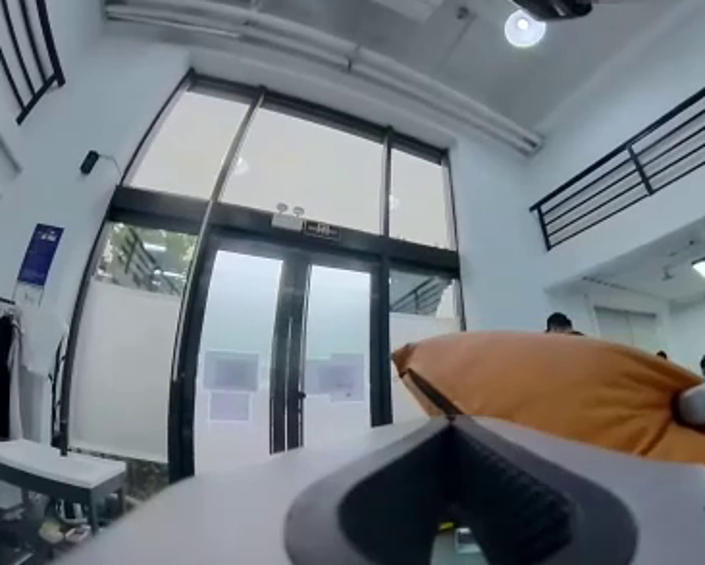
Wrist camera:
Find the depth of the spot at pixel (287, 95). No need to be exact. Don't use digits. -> Three hundred forty-seven centimetres
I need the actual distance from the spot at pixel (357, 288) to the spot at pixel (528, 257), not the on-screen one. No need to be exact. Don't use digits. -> Two hundred twenty-eight centimetres
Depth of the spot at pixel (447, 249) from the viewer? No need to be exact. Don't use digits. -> Three hundred twenty-five centimetres
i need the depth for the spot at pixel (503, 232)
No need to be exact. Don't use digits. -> Three hundred thirty-two centimetres
